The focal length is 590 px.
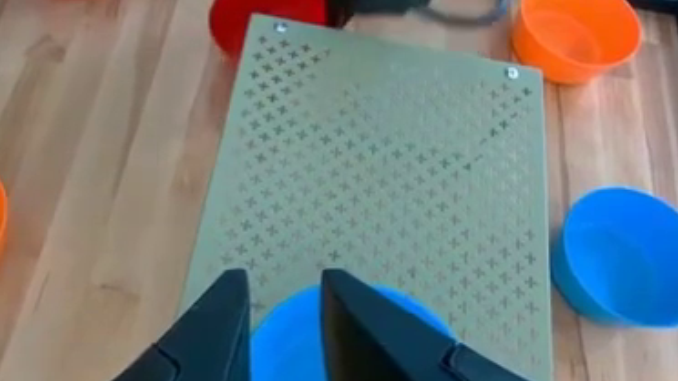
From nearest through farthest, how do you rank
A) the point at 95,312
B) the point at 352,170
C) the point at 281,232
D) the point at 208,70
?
the point at 281,232
the point at 352,170
the point at 95,312
the point at 208,70

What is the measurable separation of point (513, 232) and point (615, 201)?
0.198 metres

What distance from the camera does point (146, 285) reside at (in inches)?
18.19

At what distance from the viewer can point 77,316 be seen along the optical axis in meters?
0.439

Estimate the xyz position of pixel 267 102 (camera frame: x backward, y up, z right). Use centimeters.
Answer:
(-40.3, 5.9, -5.0)

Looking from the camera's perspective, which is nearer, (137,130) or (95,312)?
(95,312)

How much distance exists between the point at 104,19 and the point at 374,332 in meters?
0.578

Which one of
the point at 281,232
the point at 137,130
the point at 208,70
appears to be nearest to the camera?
the point at 281,232

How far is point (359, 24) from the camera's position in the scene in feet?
2.081

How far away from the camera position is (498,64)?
0.459 meters

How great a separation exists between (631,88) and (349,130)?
39.4 centimetres

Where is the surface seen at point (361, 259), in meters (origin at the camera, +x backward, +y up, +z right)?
(-0.367, -0.042, 0.012)

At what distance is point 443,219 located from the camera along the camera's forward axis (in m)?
0.391

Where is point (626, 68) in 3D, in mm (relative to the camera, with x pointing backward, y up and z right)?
(-675, 127, 294)

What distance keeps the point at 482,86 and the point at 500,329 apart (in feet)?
0.574

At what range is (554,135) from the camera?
24.25 inches

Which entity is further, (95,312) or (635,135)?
(635,135)

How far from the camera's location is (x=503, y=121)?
0.436 meters

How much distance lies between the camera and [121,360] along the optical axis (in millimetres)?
433

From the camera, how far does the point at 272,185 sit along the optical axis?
0.377 meters

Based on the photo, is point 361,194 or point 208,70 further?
point 208,70

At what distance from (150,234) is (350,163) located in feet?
0.635

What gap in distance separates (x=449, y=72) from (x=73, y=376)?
0.357 m
